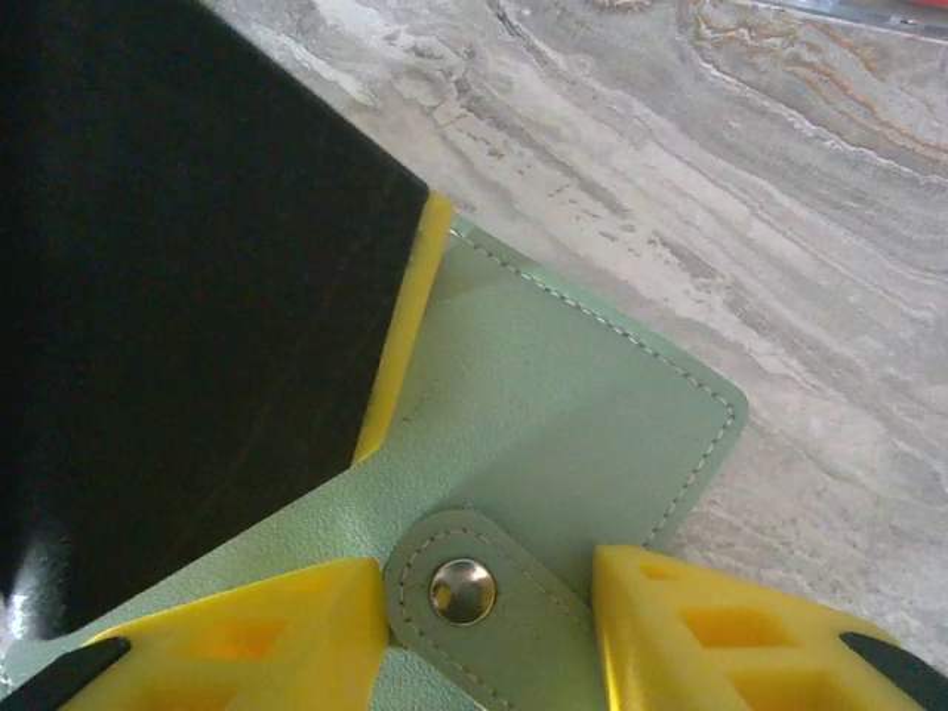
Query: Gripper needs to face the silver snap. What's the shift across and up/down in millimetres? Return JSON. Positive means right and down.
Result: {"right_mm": -3, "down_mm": 2}
